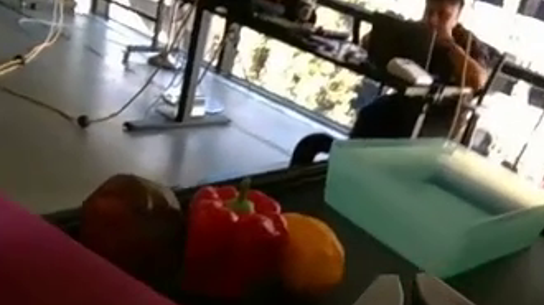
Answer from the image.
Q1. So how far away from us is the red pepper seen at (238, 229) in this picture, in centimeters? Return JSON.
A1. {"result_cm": 34.0}

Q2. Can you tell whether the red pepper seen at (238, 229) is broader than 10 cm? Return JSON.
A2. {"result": false}

